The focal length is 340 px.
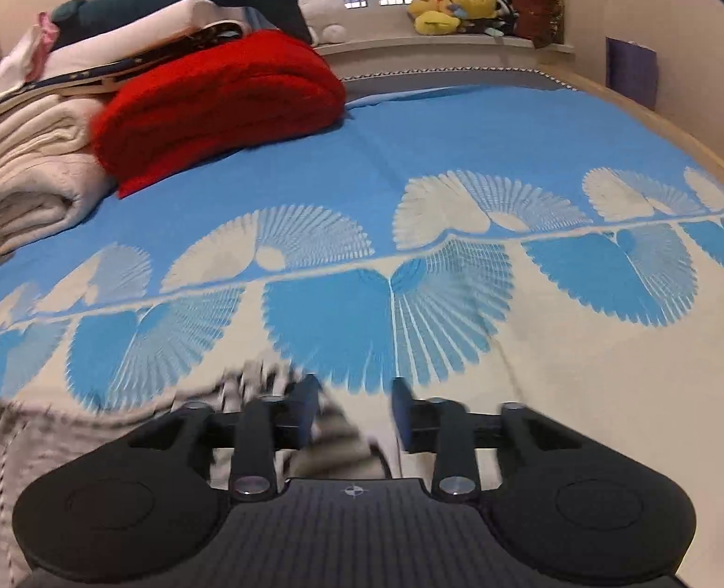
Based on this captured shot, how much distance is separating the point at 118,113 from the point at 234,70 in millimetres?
271

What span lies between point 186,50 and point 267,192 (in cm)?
46.9

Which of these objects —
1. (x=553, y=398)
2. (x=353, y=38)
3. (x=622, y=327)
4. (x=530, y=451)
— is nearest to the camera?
(x=530, y=451)

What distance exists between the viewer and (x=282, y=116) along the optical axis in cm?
65.7

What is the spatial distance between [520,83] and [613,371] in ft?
3.37

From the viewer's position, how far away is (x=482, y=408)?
24.7 centimetres

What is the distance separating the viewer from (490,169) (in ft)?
1.63

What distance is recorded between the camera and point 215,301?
0.38 metres

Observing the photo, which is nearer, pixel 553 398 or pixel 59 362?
pixel 553 398

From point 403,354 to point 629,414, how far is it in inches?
8.16

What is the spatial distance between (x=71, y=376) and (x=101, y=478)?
1.397 feet

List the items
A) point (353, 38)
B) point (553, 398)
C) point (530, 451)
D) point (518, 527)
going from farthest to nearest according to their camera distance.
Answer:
1. point (353, 38)
2. point (553, 398)
3. point (530, 451)
4. point (518, 527)

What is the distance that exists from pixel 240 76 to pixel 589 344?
0.71 m

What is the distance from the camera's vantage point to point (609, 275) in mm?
318

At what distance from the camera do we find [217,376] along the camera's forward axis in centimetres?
30.5

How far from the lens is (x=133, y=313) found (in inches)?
15.10

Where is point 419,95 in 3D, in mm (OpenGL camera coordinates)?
(152, 518, -796)

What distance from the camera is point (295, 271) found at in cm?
39.2

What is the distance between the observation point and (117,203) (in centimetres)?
65.3

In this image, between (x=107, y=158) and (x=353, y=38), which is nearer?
(x=107, y=158)

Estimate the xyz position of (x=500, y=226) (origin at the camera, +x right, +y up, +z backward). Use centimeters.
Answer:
(16.8, 8.2, -39.5)

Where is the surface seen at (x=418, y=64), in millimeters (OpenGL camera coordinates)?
(203, 815, -1035)

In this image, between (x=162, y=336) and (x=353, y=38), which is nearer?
(x=162, y=336)
